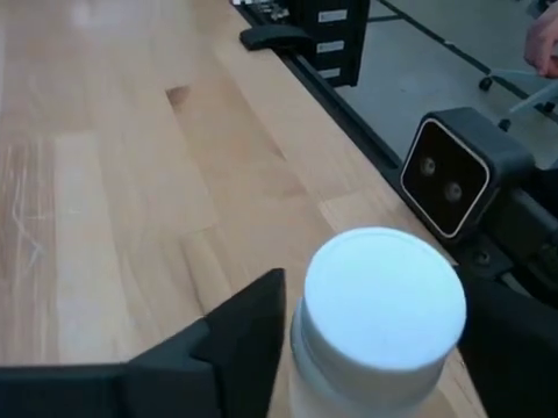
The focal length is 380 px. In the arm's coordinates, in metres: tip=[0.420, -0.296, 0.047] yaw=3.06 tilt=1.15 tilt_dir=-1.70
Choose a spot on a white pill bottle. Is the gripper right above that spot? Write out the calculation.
White pill bottle: at (381, 304)
Spot straight below the gripper: (362, 278)
Gap right in the image ≈ -0.001 m
Gap up in the image ≈ -0.022 m
Image right, in the arm's axes = (cos(yaw), sin(yaw)) = (cos(3.06), sin(3.06)) = (-0.997, 0.082)
Image up, in the arm's axes = (-sin(yaw), cos(yaw)) = (-0.082, -0.997)
Move = gap right * image right + gap up * image up = -0.001 * (-0.997, 0.082) + (-0.022) * (-0.082, -0.997) = (0.003, 0.022) m
Goal = tip + move = (0.420, -0.296) + (0.003, 0.022) = (0.423, -0.274) m
Length of the move = sqrt(0.003^2 + 0.022^2) = 0.022 m
Lined up (within 0.02 m)? 0.022 >= 0.02, so no
